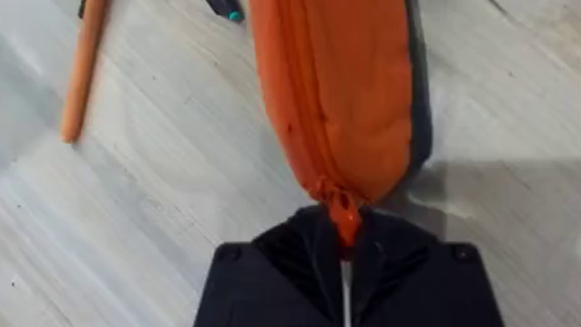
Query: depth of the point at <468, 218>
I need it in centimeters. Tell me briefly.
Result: About 25 cm from the camera.
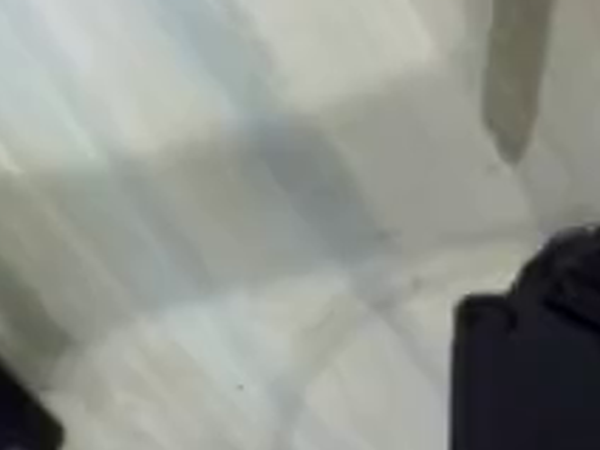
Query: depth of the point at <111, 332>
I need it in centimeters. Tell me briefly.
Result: About 38 cm from the camera.
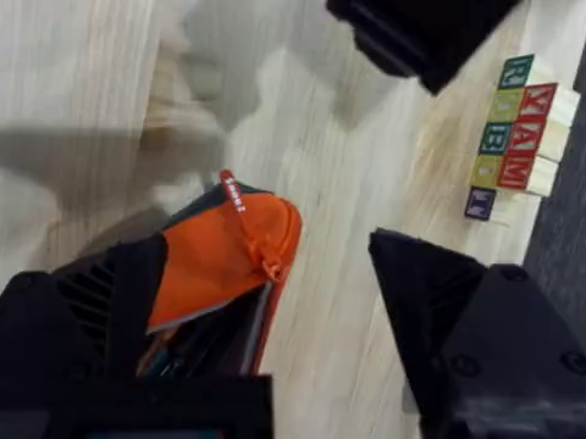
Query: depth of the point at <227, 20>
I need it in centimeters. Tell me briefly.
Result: About 30 cm from the camera.
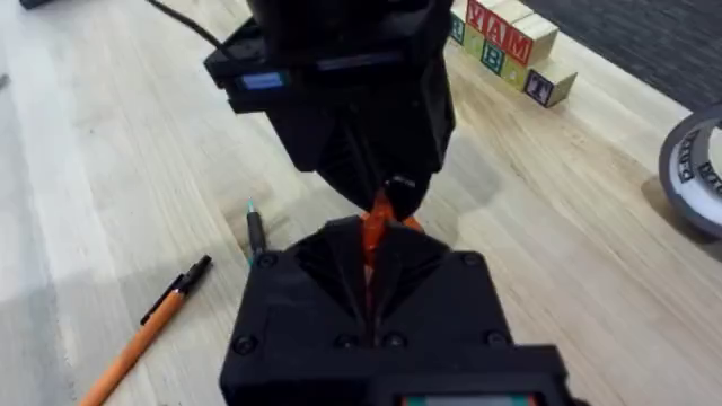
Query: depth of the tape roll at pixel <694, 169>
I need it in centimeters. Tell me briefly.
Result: About 31 cm from the camera.
